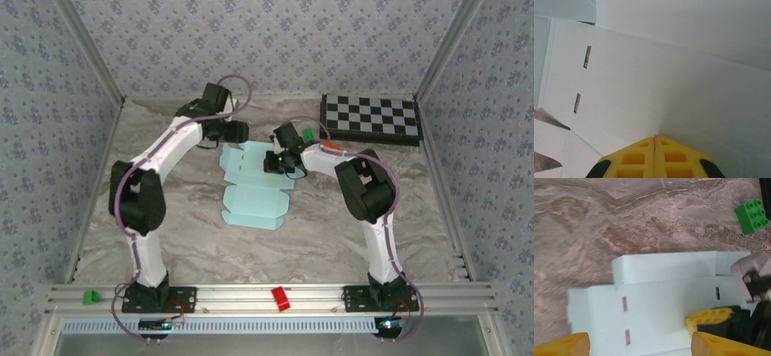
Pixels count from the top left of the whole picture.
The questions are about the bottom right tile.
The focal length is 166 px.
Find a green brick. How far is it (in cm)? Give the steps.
Location: (753, 216)
Edges: (746, 202), (757, 230)
Size in pixels = √((757 − 746)² + (230 − 202)²) = 30 px
Actual size ≈ 4.7 cm
Depth = focal length × actual size / size in pixels = 166 × 4.7 / 30 = 26.0 cm
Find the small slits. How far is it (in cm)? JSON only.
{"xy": [625, 303], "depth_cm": 22.8}
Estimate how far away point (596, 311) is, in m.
0.220
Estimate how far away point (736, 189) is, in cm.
28.0
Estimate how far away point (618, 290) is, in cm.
22.8
